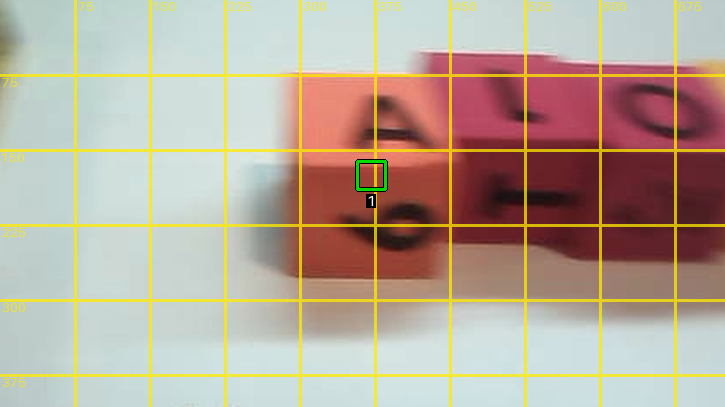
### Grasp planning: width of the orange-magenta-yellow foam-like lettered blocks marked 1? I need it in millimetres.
53

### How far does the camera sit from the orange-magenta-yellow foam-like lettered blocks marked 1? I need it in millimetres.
240

